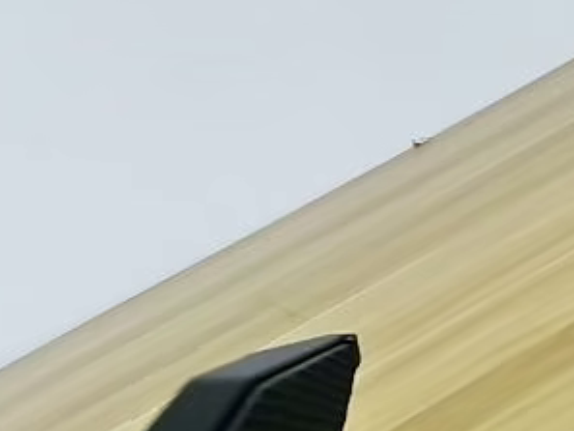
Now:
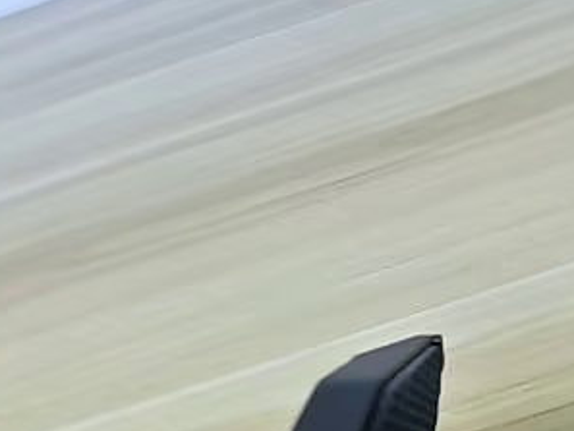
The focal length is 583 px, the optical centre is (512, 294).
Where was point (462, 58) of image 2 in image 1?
[410, 358]
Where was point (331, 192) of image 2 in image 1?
out of view
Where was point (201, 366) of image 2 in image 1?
out of view
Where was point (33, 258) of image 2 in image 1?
out of view
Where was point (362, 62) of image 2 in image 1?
hidden
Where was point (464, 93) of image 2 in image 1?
[413, 398]
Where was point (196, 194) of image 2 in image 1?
out of view
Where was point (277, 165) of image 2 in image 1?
out of view
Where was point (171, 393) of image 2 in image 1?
out of view
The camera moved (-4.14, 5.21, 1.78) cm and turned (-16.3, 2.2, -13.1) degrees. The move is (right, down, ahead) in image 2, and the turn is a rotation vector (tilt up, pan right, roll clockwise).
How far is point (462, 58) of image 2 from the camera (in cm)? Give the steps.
Same point in image 1: (410, 358)
Lens distortion: small
Without the rotation = (410, 358) rotated by (16.3, -2.2, 13.1) degrees = (392, 164)
Parallax in y = 164 - 58 = 106 px
Pixels from centre = 164 - 294 = -130 px
Depth = (focal length * move down - pixels from centre * move ahead) / parallax = (583 * 5.21 - (-130) * 1.78) / 106 = (3037.43 - (-231.4)) / 106 = 3268.83 / 106 = 30.8 cm
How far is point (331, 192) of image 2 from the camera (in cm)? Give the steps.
Same point in image 1: out of view, so can't triangulate
Estimated depth ≈ 25.4 cm
